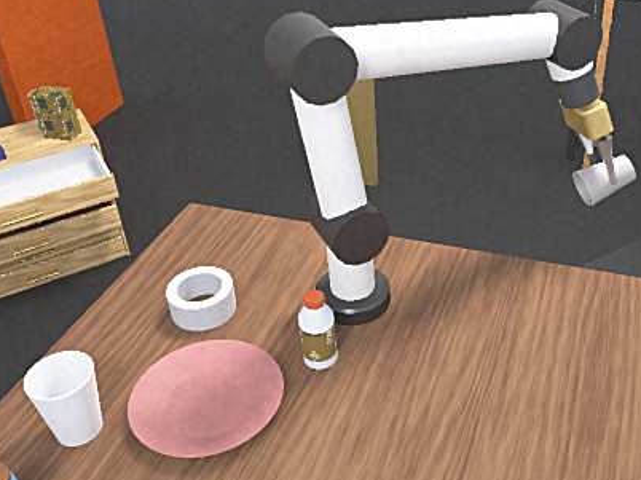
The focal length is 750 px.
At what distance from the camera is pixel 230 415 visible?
3.621 feet

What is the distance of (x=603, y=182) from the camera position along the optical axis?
53.02 inches

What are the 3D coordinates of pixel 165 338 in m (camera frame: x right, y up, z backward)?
(-0.250, -0.159, -1.252)

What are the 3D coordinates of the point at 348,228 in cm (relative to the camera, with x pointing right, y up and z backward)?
(4.2, 1.7, -112.5)

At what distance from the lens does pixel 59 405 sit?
1.028 meters

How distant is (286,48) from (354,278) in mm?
400

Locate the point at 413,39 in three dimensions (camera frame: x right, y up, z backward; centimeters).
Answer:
(13.2, 28.5, -105.2)

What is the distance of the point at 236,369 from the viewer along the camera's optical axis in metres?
1.173

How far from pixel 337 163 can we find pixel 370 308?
26.9 centimetres

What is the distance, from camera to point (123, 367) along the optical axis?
1.208 m

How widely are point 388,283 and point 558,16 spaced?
525 millimetres

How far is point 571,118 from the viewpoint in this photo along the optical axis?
4.357ft

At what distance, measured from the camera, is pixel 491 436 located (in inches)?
40.69

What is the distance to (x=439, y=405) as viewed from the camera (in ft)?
3.560

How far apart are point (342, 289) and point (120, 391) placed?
14.52 inches

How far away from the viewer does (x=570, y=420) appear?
104.2cm

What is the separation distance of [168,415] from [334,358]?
0.835ft
